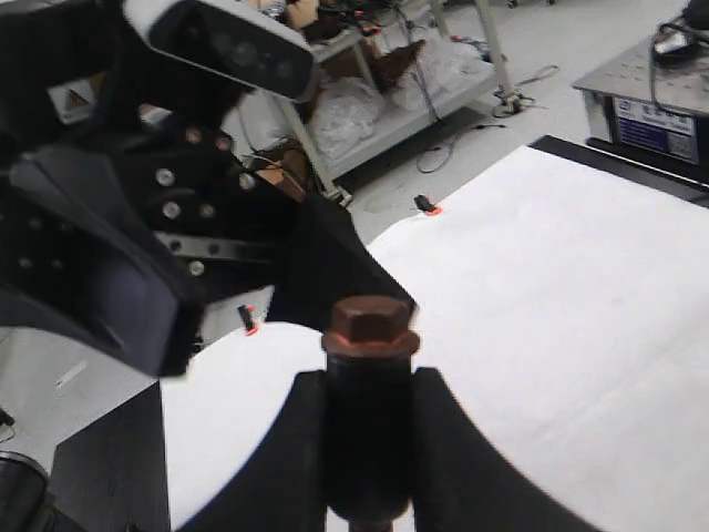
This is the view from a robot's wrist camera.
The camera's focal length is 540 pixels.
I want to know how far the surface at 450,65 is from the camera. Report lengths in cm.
roughly 256.1 centimeters
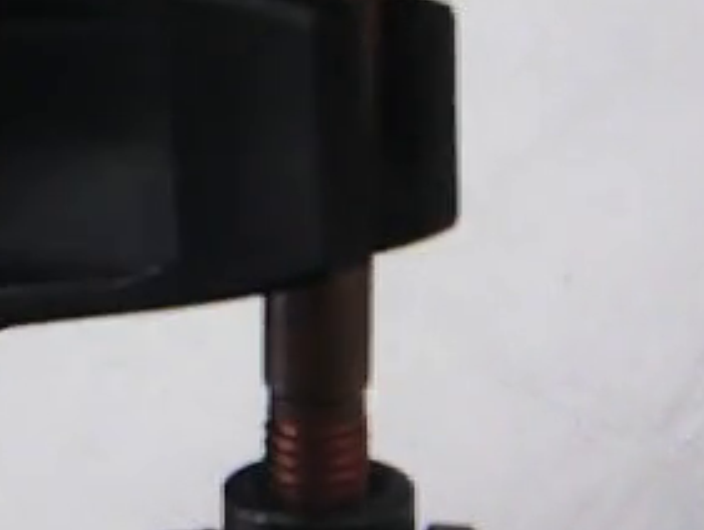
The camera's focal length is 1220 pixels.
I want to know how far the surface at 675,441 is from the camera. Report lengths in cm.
roughly 41.3 centimeters
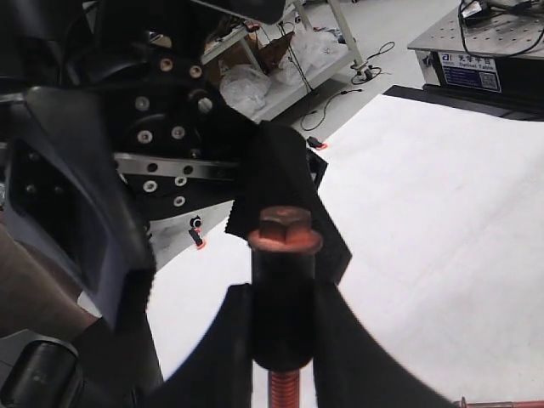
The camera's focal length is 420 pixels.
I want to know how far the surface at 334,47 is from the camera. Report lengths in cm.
roughly 259.5 centimeters
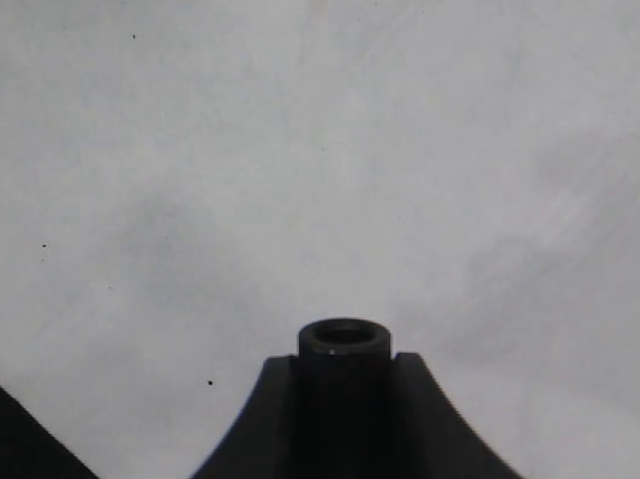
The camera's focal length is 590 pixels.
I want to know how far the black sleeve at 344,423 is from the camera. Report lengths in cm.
roughly 10.5 centimeters
